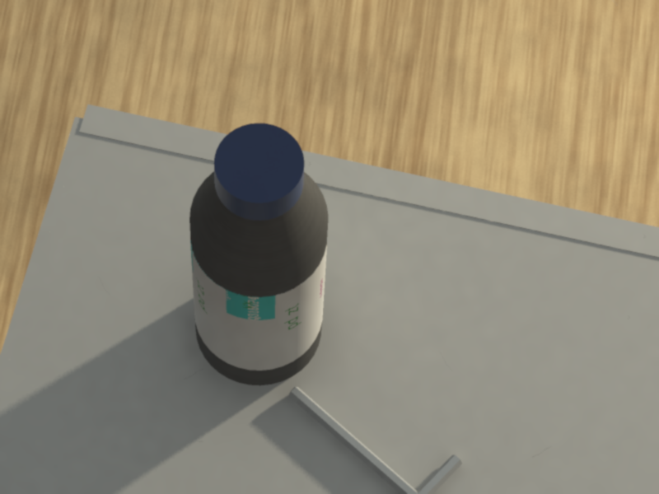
Straight-line distance, the bottle at x=259, y=258 to the spot at x=592, y=184 in cm? Leave out the unit. Answer: 74.1
In three-dimensional space, how far apart are the spot at x=176, y=393 and the spot at x=553, y=365 in cm? Leave out the unit. Answer: 14.3
How far is the spot at x=94, y=25 from the spot at x=53, y=393 in cm? Leave out the unit. Answer: 69.7
Is the spot at x=287, y=168 less than 30cm from the camera? Return a boolean. Answer: False
